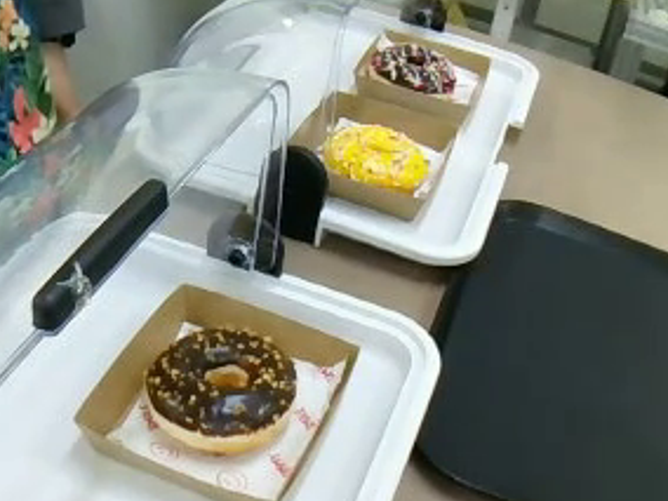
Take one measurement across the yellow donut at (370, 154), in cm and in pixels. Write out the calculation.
Real size ≈ 9.4 cm
Edge pixels: (325, 144), (429, 167)
Apparent size = sqrt((429 - 325)^2 + (167 - 144)^2) = 107 px
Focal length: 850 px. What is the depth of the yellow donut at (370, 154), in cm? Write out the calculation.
Depth = focal length * real size / apparent size = 850 * 9.4 / 107 = 74.7 cm
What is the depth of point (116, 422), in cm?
51.5
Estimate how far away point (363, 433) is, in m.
0.53
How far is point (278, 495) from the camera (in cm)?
48.9
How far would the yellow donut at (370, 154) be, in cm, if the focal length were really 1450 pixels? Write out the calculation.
Depth = focal length * real size / apparent size = 1450 * 9.4 / 107 = 127.4 cm
